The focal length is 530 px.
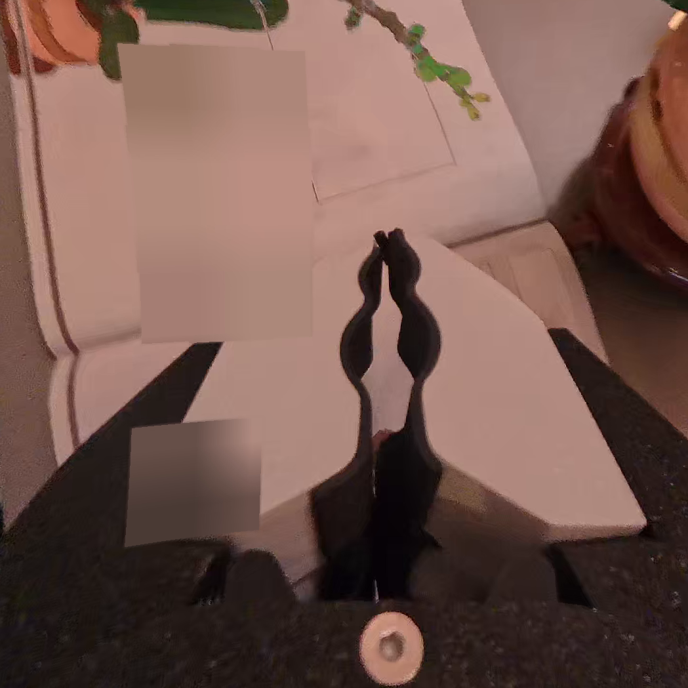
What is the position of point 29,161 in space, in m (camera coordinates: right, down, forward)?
(-0.113, -0.069, 0.200)

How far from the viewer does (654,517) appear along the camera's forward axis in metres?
0.064

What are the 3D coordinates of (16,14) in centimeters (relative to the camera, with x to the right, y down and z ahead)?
(-12.8, -13.3, 21.0)

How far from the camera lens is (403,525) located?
170 millimetres

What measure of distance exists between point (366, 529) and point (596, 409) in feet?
0.359

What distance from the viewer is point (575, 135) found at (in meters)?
0.182

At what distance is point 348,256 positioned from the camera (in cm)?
11.4

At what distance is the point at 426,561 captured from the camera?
166mm

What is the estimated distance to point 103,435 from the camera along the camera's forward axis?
0.081 meters

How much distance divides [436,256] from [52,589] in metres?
0.084

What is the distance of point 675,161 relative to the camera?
0.116 meters

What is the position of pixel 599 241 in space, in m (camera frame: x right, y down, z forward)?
(0.086, -0.035, 0.164)

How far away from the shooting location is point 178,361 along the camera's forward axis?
0.092 metres

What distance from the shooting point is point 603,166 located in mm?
158
